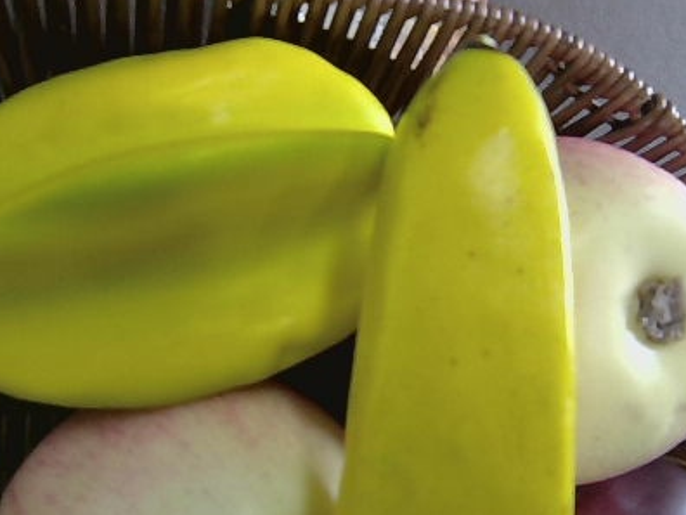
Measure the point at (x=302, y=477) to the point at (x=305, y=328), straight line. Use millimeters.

26 mm

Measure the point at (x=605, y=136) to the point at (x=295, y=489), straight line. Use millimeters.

126 mm

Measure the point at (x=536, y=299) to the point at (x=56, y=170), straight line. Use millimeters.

82 mm

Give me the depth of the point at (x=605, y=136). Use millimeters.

208 mm

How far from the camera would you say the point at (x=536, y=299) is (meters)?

0.124 m

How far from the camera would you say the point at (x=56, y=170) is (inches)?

5.3 in

